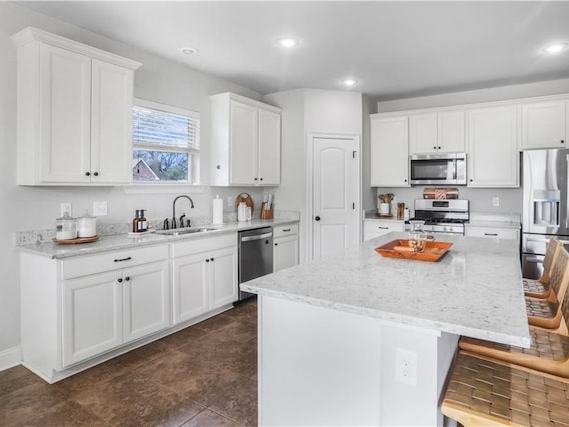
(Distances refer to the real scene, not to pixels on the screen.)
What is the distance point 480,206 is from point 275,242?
277 cm

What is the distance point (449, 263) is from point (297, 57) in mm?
2611

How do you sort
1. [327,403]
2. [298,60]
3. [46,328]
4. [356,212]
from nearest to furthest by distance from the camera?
[327,403] < [46,328] < [298,60] < [356,212]

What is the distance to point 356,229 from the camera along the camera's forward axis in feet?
16.5

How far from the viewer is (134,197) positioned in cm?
357

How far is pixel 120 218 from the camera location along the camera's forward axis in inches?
136

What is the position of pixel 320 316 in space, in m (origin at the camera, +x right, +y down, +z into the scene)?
(0.14, 0.42, 1.49)

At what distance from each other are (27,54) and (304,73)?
2.60 metres

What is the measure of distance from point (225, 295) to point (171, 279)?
30.1 inches

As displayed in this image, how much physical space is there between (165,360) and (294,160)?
2.94 m

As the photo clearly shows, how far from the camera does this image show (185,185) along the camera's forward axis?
13.4 ft

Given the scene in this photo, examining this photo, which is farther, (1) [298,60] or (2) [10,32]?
(1) [298,60]

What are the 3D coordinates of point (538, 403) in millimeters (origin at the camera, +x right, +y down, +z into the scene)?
(841, 628, 1191)

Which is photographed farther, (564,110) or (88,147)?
(564,110)

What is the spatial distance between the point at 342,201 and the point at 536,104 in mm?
2552

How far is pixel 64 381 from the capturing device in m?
2.55

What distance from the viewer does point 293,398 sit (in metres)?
1.56

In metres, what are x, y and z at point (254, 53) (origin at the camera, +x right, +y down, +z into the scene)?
(-0.29, -1.57, 3.62)

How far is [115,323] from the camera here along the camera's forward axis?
2.82 meters

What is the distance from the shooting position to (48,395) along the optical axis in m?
2.38

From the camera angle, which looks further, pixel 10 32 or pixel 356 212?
pixel 356 212

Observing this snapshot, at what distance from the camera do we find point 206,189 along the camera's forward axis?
14.2 ft

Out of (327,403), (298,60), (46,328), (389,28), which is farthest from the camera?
(298,60)
